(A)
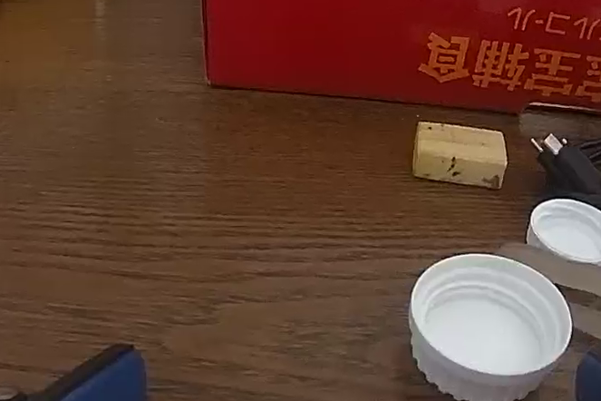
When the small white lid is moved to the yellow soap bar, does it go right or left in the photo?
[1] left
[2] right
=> 1
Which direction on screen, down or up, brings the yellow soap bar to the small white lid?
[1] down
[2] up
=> 1
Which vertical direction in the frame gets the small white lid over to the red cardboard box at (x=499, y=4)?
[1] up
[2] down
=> 1
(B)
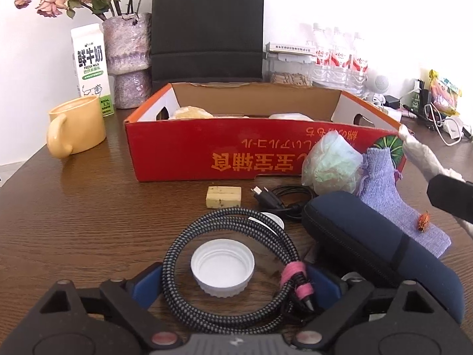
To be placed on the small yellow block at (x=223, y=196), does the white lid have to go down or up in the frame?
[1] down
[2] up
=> 2
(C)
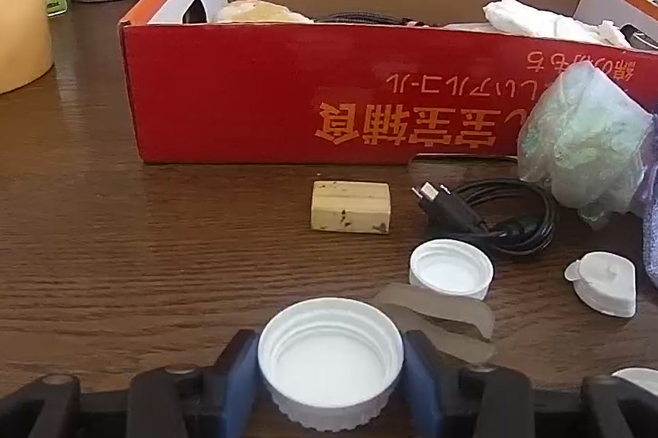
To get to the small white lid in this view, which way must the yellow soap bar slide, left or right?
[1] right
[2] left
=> 1
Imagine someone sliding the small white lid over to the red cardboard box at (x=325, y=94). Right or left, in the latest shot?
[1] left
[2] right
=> 1
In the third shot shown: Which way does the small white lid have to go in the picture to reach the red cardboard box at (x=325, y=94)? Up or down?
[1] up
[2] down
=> 1
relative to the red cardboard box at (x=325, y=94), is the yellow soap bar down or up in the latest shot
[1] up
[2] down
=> 2
